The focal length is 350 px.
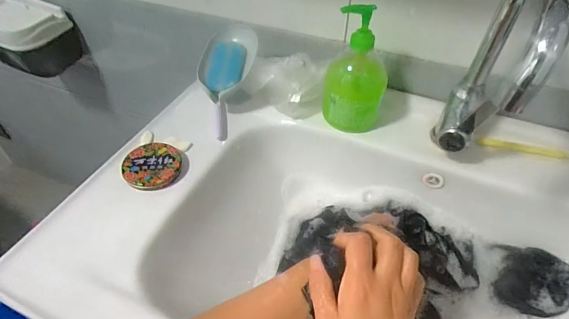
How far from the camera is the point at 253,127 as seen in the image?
521 millimetres

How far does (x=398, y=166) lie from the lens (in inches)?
20.18

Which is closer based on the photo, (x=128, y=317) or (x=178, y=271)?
(x=128, y=317)

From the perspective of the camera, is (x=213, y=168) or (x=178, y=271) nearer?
(x=178, y=271)

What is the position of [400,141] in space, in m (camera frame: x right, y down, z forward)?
(0.168, -0.025, 0.512)

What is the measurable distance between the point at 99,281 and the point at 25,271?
70mm

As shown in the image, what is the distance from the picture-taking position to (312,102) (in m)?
0.518

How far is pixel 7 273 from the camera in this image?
0.349 m

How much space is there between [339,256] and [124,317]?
219 mm

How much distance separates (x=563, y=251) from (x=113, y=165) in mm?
592

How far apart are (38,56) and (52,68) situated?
0.034m

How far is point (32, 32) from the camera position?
2.393 ft

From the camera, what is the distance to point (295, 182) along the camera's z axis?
0.550 meters

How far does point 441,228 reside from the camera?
0.489 m

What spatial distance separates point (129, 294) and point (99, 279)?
1.47 inches

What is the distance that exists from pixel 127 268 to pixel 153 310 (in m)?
0.054

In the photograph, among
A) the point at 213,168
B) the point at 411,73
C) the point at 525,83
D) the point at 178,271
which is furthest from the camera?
the point at 411,73

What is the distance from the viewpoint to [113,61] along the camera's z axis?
0.800 metres

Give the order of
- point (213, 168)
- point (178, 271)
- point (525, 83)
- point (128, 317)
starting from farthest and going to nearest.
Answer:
point (213, 168)
point (178, 271)
point (128, 317)
point (525, 83)

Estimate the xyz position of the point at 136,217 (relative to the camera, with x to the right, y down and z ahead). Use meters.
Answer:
(-0.175, 0.069, 0.418)

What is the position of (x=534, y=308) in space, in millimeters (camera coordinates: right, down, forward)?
(310, 185, 437)

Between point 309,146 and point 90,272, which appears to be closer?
point 90,272

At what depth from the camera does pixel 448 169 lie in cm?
48.3
